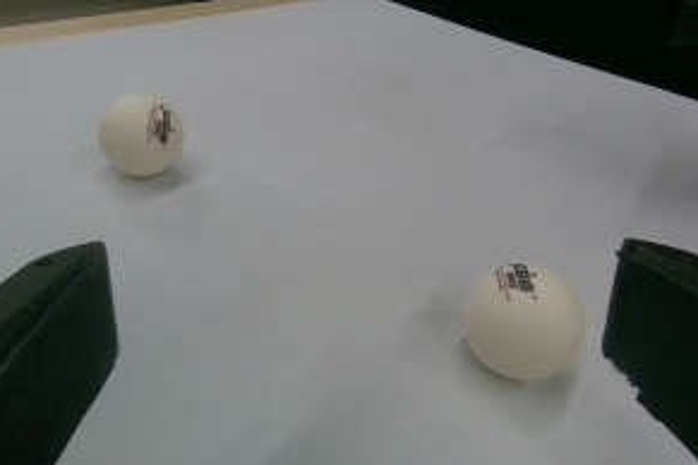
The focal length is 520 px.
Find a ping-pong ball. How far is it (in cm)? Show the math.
Location: (524, 305)
Endpoints: (468, 322), (584, 322)
Size in the image = 584 - 468 = 116 px
Real size ≈ 3.6 cm
Depth = focal length * real size / size in the image = 520 * 3.6 / 116 = 16.1 cm
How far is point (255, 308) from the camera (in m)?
0.199
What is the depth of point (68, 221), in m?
0.227
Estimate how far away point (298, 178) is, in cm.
27.8
